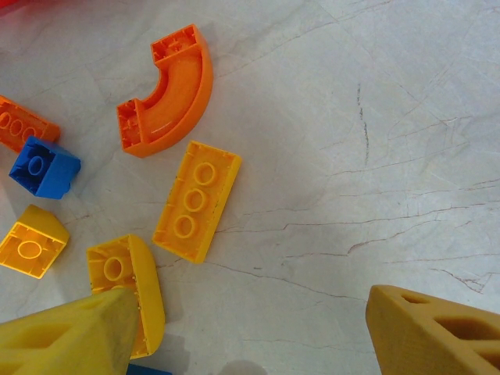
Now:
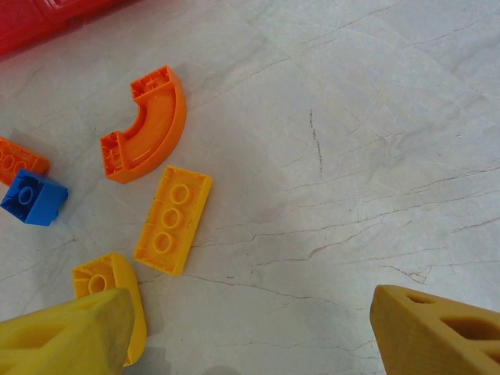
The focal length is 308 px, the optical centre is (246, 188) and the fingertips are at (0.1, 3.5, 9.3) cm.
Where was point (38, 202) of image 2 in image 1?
[49, 173]
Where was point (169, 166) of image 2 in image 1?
[194, 142]
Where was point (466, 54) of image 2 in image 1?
out of view
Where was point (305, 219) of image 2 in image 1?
[345, 210]
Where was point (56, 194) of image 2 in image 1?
[68, 166]
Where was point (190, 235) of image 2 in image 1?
[215, 220]
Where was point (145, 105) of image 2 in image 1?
[167, 70]
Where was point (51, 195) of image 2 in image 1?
[62, 166]
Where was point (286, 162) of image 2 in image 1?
[326, 144]
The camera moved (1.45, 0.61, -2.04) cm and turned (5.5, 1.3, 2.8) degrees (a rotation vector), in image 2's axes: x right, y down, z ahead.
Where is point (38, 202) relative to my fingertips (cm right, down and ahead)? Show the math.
Same point in image 1: (49, 173)
Lens distortion: small
Corrected for the turn = (49, 173) rotated by (-5.5, -1.3, -2.8) degrees = (39, 213)
Disparity in y = 213 - 202 = 11 px
Pixels from centre = 213 - 188 = 25 px
Depth = (focal length * move down - pixels from centre * move ahead) / disparity = (308 * 0.61 - 25 * (-2.04)) / 11 = (187.88 - (-51)) / 11 = 238.88 / 11 = 21.7 cm
Right of the camera = (x - centre x) * depth / focal length = (38 - 246) * 21.7 / 308 = -14.7 cm
Down from the camera = (y - centre y) * depth / focal length = (202 - 188) * 21.7 / 308 = 1.0 cm
From the fingertips = (right, down, depth) - fingertips = (-14.7, 1.0, 21.7) - (0.1, 3.5, 9.3) = (-14.8, -2.5, 12.4) cm
Between the fingers? no
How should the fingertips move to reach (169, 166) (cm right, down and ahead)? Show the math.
Same point in image 1: (194, 142)
Lens distortion: small
Corrected for the turn = (194, 142) rotated by (-5.5, -1.3, -2.8) degrees = (186, 174)
Disparity in x = 186 - 169 = 17 px
Pixels from centre = 186 - 246 = -60 px
Depth = (focal length * move right - pixels from centre * move ahead) / disparity = (308 * 1.45 - (-60) * (-2.04)) / 17 = (446.6 - 122.4) / 17 = 324.2 / 17 = 19.1 cm
Right of the camera = (x - centre x) * depth / focal length = (169 - 246) * 19.1 / 308 = -4.8 cm
Down from the camera = (y - centre y) * depth / focal length = (166 - 188) * 19.1 / 308 = -1.4 cm
From the fingertips = (right, down, depth) - fingertips = (-4.8, -1.4, 19.1) - (0.1, 3.5, 9.3) = (-4.9, -4.9, 9.8) cm
Between the fingers? no
